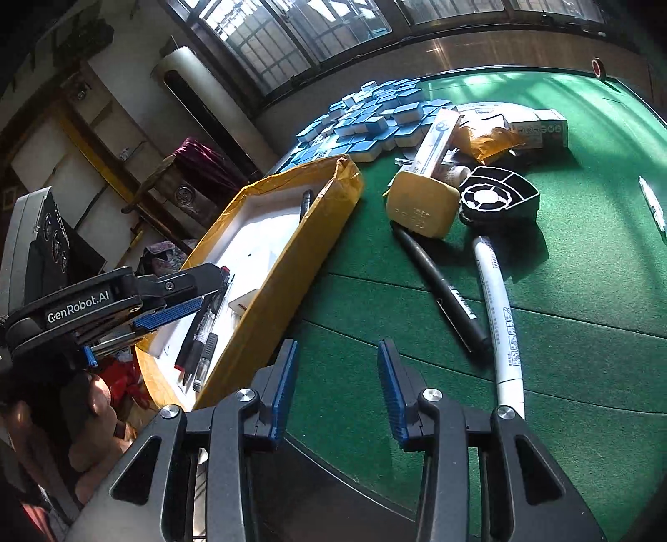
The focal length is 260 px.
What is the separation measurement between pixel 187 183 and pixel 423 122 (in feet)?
3.376

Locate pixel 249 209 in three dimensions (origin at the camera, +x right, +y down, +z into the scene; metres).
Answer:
(-0.144, -0.123, 0.403)

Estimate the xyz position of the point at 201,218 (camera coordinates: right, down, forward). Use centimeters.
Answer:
(-58.7, -28.2, 98.6)

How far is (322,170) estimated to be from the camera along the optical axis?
29.7cm

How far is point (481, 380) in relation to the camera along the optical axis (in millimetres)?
119

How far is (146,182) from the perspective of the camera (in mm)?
769

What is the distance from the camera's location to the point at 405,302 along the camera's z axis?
0.176 metres

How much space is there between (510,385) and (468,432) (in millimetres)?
54

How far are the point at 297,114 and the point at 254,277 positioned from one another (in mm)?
1712

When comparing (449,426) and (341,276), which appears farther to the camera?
(341,276)

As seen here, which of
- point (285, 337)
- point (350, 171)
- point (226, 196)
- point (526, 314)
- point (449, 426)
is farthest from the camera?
point (226, 196)

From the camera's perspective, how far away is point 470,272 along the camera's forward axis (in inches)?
6.36

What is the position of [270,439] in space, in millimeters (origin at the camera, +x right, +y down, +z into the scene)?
(-19, 47, 65)

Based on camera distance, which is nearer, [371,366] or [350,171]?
[371,366]

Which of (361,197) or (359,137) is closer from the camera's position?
(361,197)

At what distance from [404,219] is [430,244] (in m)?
0.029

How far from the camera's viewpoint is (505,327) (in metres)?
0.115

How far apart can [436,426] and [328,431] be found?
0.340 ft

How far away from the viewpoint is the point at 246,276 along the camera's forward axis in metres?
0.235

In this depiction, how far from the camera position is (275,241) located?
304 mm

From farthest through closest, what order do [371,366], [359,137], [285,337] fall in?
[359,137] → [285,337] → [371,366]

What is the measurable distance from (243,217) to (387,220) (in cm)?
26.3

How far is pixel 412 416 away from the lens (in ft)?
0.237
